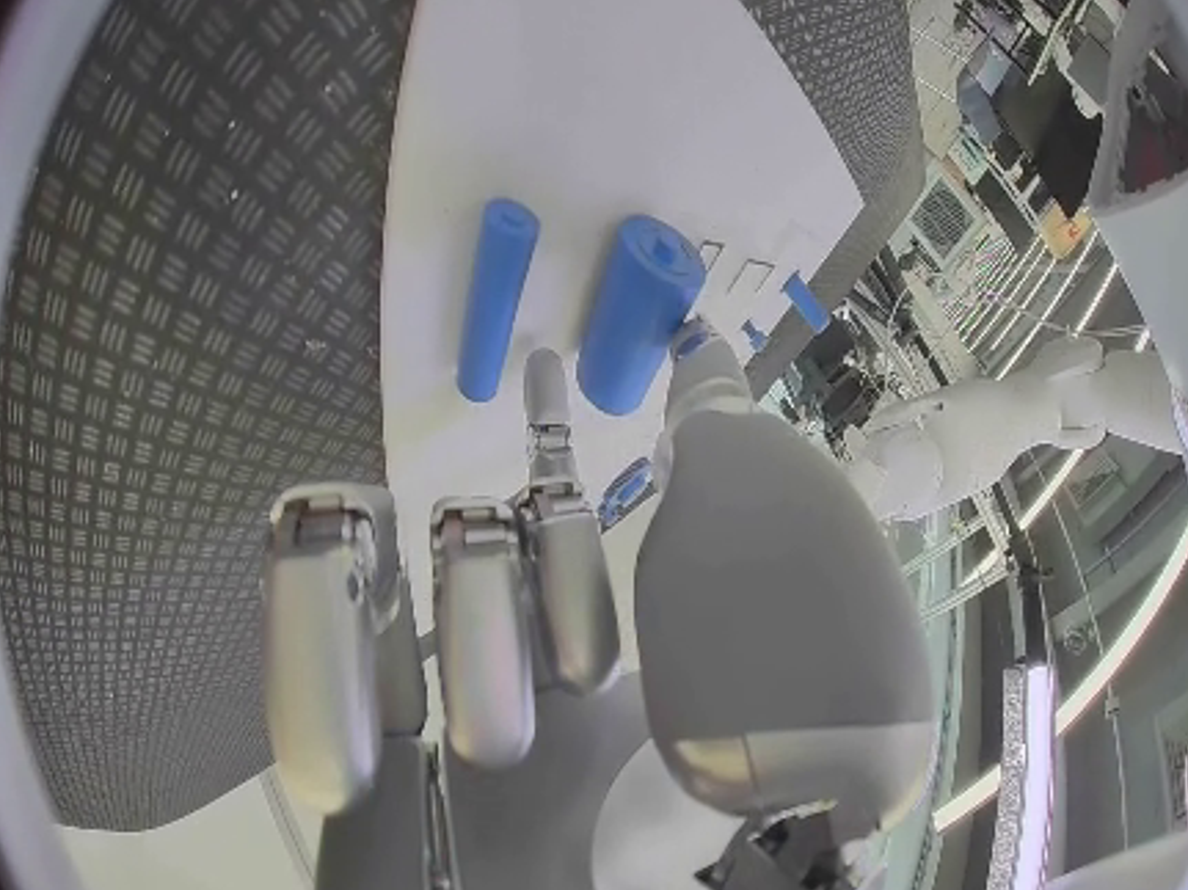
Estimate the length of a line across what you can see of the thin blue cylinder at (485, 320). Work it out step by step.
Physical size: about 5.0 cm
Endpoints: (466, 399), (516, 201)
Size in pixels = sqrt((516 - 466)^2 + (399 - 201)^2) = 204 px
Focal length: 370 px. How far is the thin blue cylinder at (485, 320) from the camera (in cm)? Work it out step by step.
Depth = focal length * physical size / size in pixels = 370 * 5.0 / 204 = 9.1 cm
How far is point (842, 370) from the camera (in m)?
1.583
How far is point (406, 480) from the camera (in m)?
0.138
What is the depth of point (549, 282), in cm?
11.9
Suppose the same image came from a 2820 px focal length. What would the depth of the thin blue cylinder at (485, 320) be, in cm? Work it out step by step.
Depth = focal length * physical size / size in pixels = 2820 * 5.0 / 204 = 69.1 cm
